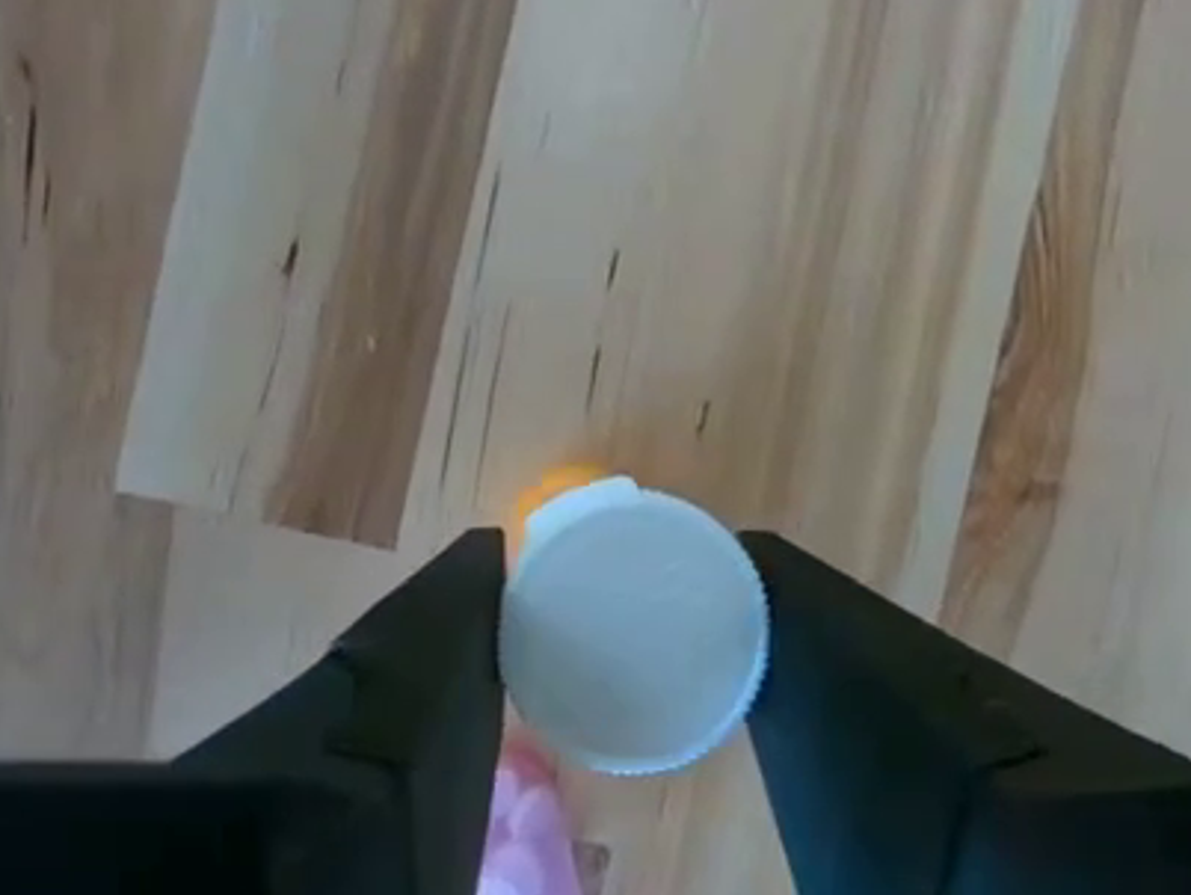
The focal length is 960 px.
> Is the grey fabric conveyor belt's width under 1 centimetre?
no grey fabric conveyor belt in this image
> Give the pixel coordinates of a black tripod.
not in the image
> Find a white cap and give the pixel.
[629, 623]
